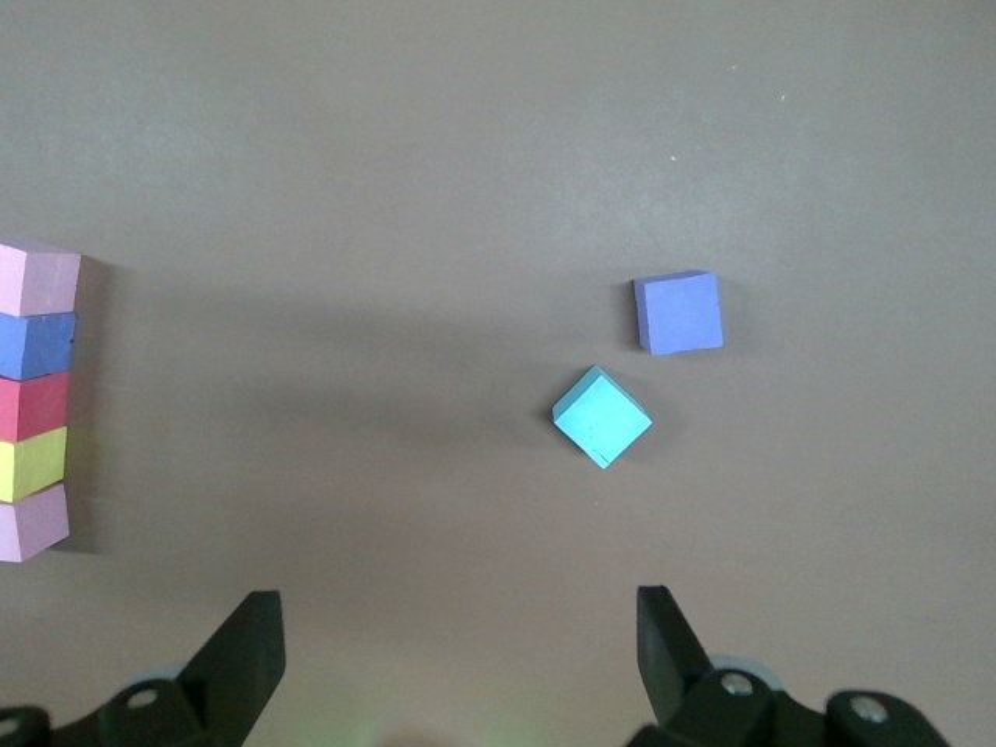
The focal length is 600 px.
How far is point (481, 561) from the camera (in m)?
0.605
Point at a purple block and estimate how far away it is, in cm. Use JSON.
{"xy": [680, 312], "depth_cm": 49.3}
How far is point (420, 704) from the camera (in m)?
0.638
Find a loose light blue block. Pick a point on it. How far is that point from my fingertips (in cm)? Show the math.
Where the fingertips would meet: pixel (462, 595), depth ≈ 16.4 cm
Loose light blue block: pixel (603, 414), depth ≈ 51.5 cm
Ahead = object depth − fingertip depth = 51.5 − 16.4 = 35.1 cm
Right of the fingertips ≈ 9.7 cm
Down from the fingertips ≈ -2.7 cm
Distance = √(ahead² + right² + down²) = √(35.1² + 9.7² + (-2.7)²) = 36.5 cm
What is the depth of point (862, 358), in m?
0.545
